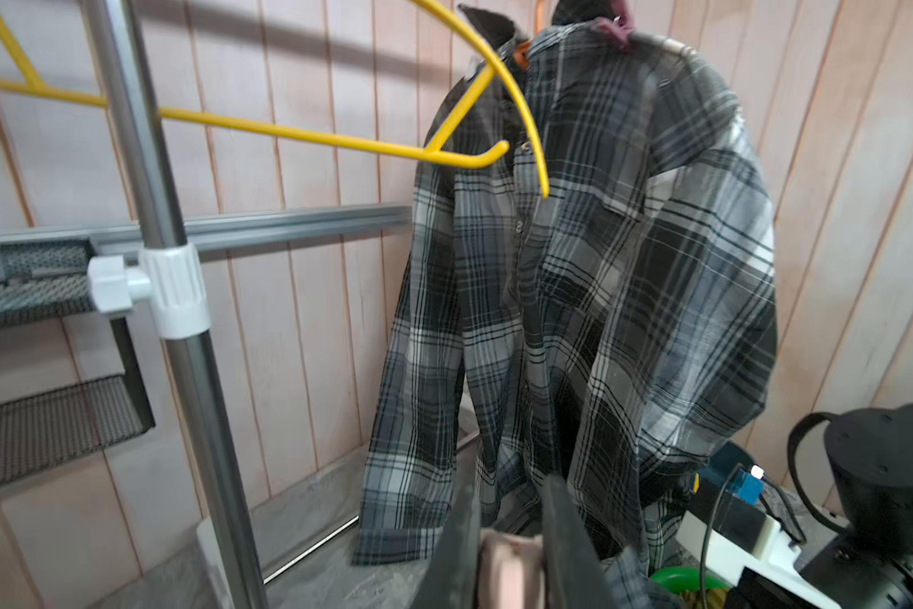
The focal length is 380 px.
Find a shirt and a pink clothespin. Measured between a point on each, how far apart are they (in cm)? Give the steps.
Shirt: at (594, 299), depth ≈ 40.0 cm
Pink clothespin: at (616, 28), depth ≈ 28.9 cm
Difference in the image plane ≈ 20.1 cm
Depth difference = 40.0 - 28.9 = 11.1 cm
Total distance = √(difference in the image plane² + depth difference²) = √(20.1² + 11.1²) = 23.0 cm
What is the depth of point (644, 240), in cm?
31.5
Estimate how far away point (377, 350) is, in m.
0.63
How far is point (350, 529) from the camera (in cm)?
49.9
